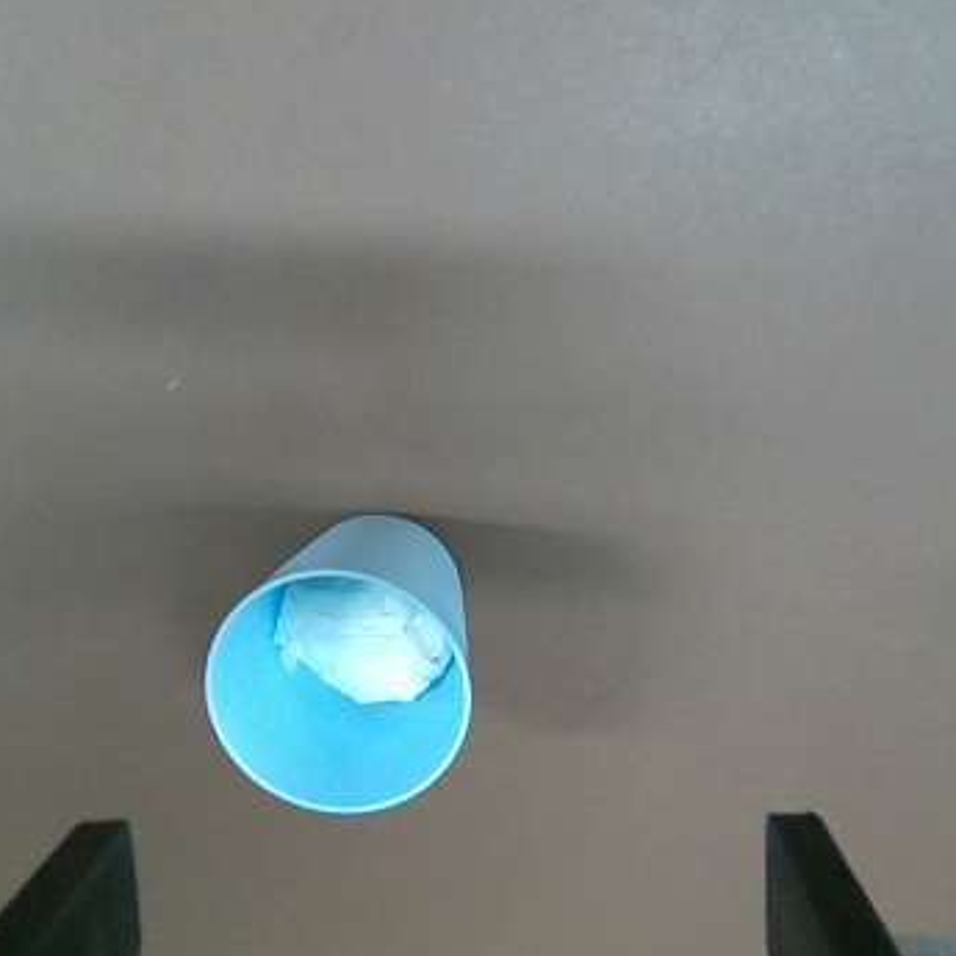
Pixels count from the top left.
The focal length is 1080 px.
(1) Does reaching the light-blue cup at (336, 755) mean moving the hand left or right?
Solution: Left
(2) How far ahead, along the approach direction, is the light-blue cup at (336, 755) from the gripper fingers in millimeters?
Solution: ~166 millimeters
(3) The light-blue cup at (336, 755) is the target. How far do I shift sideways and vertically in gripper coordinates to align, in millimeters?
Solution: Left 46 millimeters and down 59 millimeters
